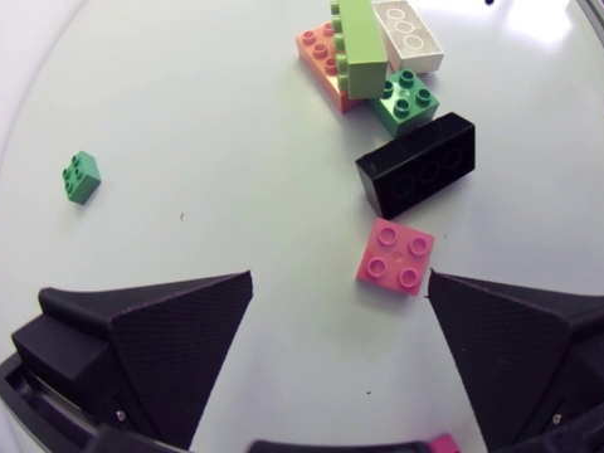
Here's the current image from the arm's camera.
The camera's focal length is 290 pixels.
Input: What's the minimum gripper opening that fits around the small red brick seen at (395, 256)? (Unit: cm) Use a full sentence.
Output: Width-wise, the small red brick seen at (395, 256) comes in at 3.2 cm.
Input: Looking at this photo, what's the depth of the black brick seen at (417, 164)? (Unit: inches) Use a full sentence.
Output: The estimated depth of the black brick seen at (417, 164) from the camera is 5.2 in.
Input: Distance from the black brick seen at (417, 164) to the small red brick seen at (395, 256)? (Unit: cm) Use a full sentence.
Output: The segment joining the small red brick seen at (395, 256) and the black brick seen at (417, 164) has a length of 4.5 cm.
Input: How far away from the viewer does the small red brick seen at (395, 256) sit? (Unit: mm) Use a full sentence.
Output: Along the camera's viewing axis, the small red brick seen at (395, 256) is 134 mm out.
